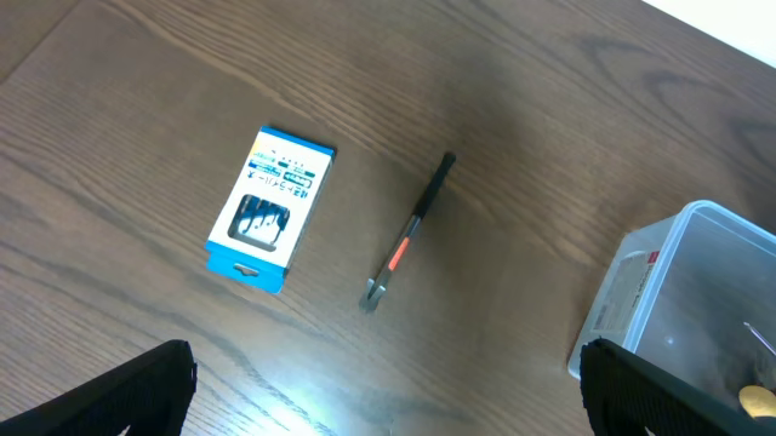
Prompt: Please say whether the blue-and-white box @ (257,231) is too wide for gripper fingers that open to 5 cm. Yes or no?
Response: yes

Prompt: In the photo, does the blue-and-white box @ (257,231) lie right or left of the container @ (688,286)?
Response: left

